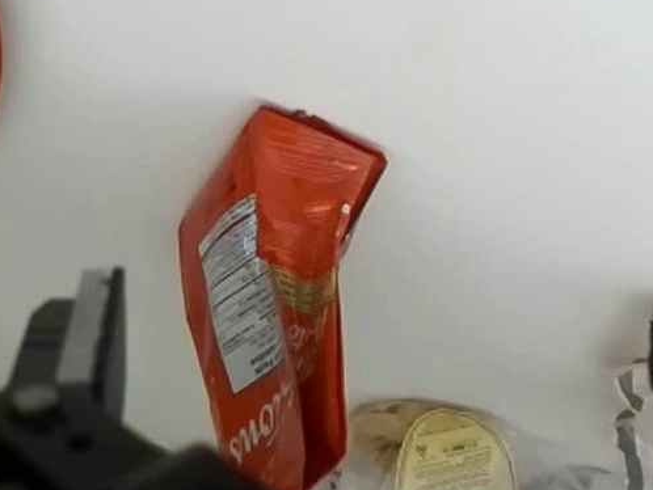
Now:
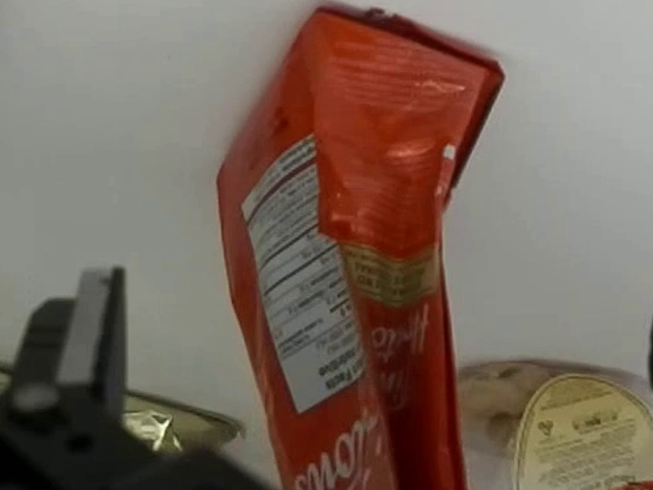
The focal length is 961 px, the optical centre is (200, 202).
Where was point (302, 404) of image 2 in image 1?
[237, 386]
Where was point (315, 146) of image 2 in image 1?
[255, 201]
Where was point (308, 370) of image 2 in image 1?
[243, 361]
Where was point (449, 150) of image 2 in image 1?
[346, 207]
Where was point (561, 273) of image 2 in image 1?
[434, 321]
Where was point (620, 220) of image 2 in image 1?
[475, 279]
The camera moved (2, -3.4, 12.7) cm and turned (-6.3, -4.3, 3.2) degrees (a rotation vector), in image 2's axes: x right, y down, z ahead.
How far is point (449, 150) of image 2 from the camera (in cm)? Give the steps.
Match in image 1: (346, 207)
Lens distortion: small
Corrected for the turn = (346, 207) rotated by (6.3, 4.3, -3.2) degrees = (419, 90)
Disparity in y = 90 - 150 = -60 px
Pixels from centre = 90 - 202 = -112 px
Depth = (focal length * move down - pixels from centre * move ahead) / disparity = (961 * (-3.4) - (-112) * 12.7) / (-60) = (-3267.4 - (-1422.4)) / (-60) = -1845 / (-60) = 30.8 cm
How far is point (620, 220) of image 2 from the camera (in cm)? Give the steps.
Match in image 1: (475, 279)
Lens distortion: small
Corrected for the turn = (475, 279) rotated by (6.3, 4.3, -3.2) degrees = (555, 156)
Disparity in x = 555 - 620 = -65 px
Pixels from centre = 555 - 200 = 355 px
Depth = (focal length * move right - pixels from centre * move ahead) / disparity = (961 * 2 - 355 * 12.7) / (-65) = (1922 - 4508.5) / (-65) = -2586.5 / (-65) = 39.8 cm
